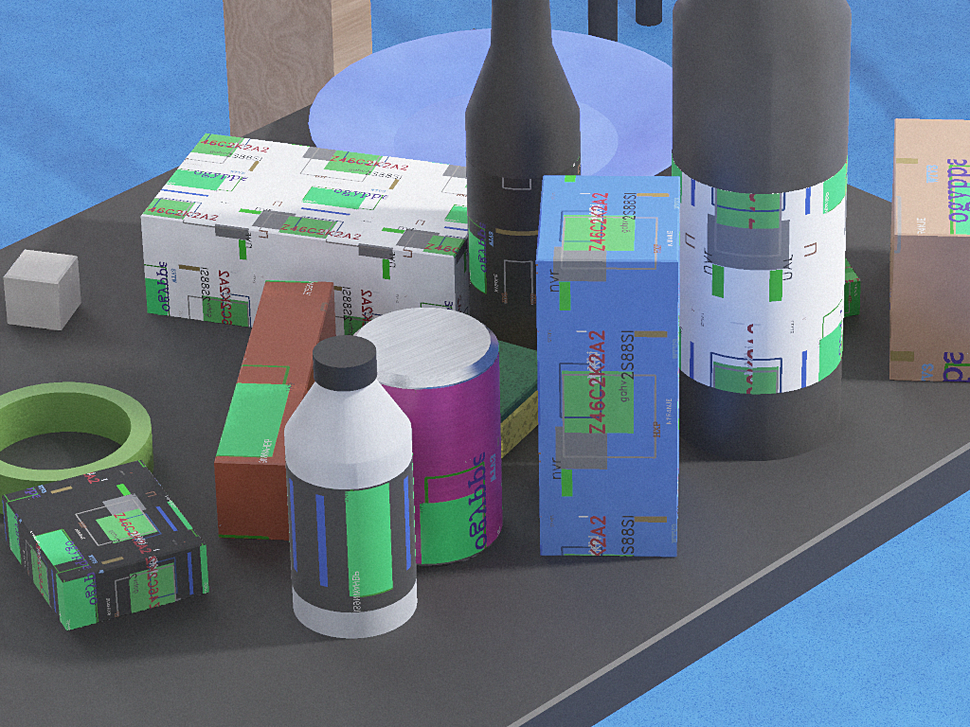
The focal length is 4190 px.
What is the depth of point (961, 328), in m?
2.188
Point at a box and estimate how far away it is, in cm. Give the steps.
Pixel: (608, 364)
Edge pixels: (608, 176), (608, 556)
Size in the image = 556 - 176 = 380 px
True size: about 18.7 cm
Depth = focal length * true size / size in the image = 4190 * 18.7 / 380 = 206.2 cm
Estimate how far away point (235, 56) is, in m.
3.785
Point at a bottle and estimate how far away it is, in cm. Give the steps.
Pixel: (350, 498)
Edge pixels: (343, 335), (356, 637)
Size in the image = sqrt((356 - 343)^2 + (637 - 335)^2) = 302 px
True size: about 14.9 cm
Depth = focal length * true size / size in the image = 4190 * 14.9 / 302 = 206.7 cm
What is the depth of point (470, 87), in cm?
249.7
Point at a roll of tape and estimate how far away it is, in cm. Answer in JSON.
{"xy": [72, 416], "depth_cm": 217.5}
